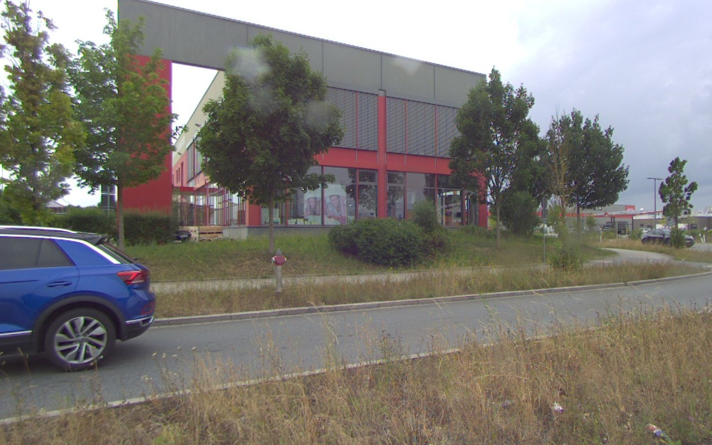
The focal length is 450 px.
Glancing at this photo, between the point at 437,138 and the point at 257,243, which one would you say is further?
the point at 437,138

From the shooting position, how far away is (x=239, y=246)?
18.2 meters

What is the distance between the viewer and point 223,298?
10.1m

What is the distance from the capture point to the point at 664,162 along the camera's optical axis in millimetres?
29478

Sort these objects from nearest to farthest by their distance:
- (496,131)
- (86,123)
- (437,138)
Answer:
1. (86,123)
2. (496,131)
3. (437,138)

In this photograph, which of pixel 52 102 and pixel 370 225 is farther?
pixel 370 225

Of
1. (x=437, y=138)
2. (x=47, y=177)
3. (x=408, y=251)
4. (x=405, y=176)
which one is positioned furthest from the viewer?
(x=405, y=176)

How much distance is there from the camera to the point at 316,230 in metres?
22.5

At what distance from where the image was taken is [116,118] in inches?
552

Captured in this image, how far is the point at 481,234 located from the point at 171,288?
23.6 metres

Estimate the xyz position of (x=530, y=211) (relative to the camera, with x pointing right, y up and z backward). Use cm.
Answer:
(1171, 73, -2990)

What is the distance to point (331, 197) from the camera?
27181mm

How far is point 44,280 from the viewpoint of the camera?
4877mm

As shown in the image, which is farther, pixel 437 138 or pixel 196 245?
pixel 437 138

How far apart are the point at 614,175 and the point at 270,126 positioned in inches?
823

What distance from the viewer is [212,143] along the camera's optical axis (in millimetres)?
15606

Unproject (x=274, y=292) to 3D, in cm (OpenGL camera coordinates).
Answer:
(-177, -145, -969)

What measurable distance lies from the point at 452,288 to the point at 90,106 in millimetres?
12344

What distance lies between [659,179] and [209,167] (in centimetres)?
2899

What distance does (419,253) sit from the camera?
1972cm

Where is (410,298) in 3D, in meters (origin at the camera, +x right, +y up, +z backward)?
(1.30, -1.71, -10.50)

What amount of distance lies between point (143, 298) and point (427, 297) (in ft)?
22.3

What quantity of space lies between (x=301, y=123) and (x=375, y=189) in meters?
12.9
